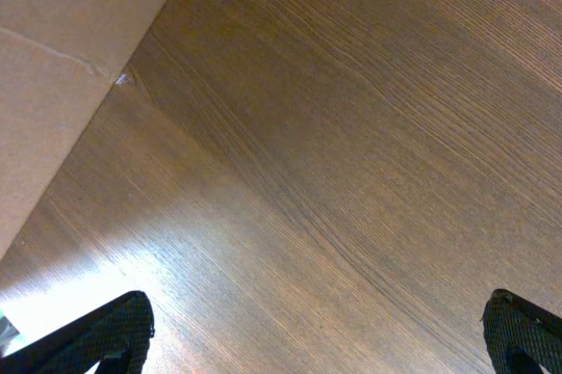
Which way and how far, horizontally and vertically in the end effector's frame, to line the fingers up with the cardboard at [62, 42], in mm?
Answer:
left by 281 mm and up by 55 mm
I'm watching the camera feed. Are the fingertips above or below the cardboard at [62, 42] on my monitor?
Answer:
below
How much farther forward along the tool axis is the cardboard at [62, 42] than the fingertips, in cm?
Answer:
around 32.3 cm
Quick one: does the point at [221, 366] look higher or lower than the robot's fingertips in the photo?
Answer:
lower
